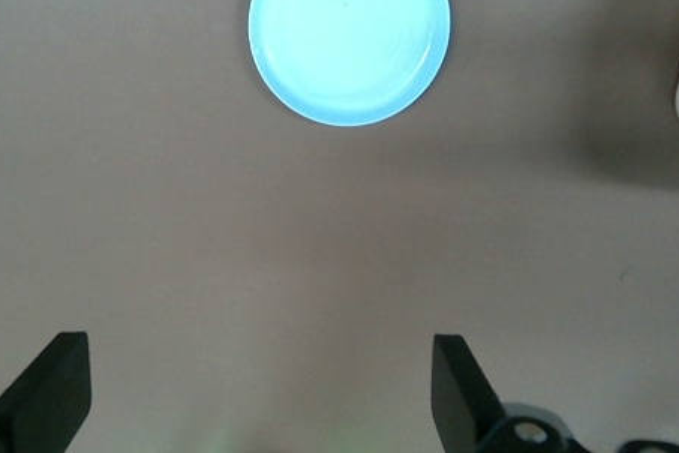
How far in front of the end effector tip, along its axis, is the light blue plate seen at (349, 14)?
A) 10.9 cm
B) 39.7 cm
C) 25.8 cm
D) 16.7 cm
B)

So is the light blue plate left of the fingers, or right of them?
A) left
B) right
B)

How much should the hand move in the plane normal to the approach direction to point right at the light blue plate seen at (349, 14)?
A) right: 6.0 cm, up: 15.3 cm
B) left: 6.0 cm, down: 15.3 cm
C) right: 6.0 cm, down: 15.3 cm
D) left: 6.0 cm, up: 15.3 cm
A)

